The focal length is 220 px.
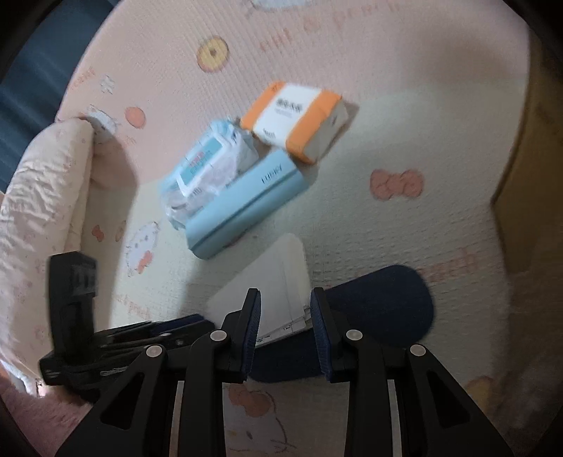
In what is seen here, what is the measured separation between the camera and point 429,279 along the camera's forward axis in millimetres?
143

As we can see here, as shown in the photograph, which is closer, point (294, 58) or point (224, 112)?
point (294, 58)

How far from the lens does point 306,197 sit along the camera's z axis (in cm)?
22.9

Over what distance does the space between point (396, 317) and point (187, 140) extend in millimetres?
427

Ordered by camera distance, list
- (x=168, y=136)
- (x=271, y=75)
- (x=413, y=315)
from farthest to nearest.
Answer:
(x=168, y=136)
(x=271, y=75)
(x=413, y=315)

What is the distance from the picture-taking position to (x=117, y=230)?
0.465 meters

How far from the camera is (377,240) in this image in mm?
177

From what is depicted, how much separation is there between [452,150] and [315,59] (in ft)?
0.685

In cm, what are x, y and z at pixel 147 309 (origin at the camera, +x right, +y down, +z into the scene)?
(-21.8, 12.0, 28.9)

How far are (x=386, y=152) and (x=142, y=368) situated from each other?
0.853ft

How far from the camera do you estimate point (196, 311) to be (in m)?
0.244

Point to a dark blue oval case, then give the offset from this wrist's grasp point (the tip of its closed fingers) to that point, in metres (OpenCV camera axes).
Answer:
(369,309), offset (0.060, 0.015, 0.006)

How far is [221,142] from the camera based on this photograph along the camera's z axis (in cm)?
26.9

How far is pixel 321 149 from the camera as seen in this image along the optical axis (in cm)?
23.2

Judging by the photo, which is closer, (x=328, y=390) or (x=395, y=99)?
(x=328, y=390)

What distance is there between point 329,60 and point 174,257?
362 millimetres

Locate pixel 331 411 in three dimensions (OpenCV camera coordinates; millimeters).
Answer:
(42, 148, 135)

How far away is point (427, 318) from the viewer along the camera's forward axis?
11.6 centimetres
